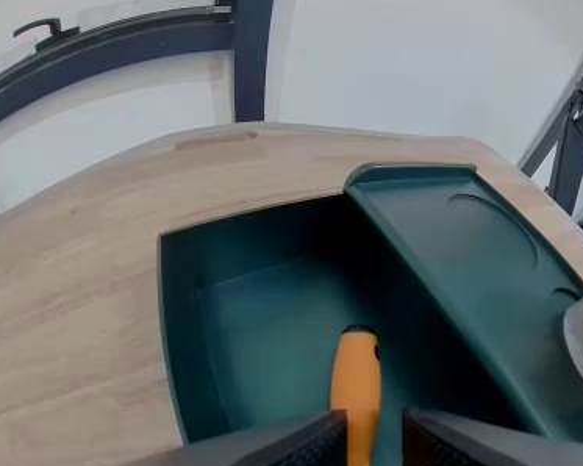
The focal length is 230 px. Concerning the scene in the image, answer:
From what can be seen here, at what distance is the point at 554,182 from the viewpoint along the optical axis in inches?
20.02

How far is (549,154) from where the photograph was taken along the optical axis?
93.7 centimetres

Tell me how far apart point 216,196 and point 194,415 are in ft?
0.682

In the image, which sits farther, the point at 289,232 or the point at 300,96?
the point at 300,96

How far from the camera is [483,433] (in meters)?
0.037

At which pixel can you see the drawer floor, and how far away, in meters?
[244, 319], 0.146 meters

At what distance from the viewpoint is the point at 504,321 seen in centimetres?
7.5

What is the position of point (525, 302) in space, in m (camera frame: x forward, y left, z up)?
(0.081, -0.122, -0.030)

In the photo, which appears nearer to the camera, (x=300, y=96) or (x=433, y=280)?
(x=433, y=280)

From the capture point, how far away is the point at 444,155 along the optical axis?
1.286 ft

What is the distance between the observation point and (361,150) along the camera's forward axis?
0.352 metres

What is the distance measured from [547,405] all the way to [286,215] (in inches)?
6.76

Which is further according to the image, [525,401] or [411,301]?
[411,301]

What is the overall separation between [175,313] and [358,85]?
2.654ft

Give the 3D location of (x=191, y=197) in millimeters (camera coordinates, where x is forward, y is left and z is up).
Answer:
(251, 101, 37)

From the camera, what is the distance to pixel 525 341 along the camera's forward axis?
0.215 feet

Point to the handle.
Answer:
[357, 407]

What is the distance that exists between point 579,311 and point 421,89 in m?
0.911

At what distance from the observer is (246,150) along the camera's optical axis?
32.9 centimetres
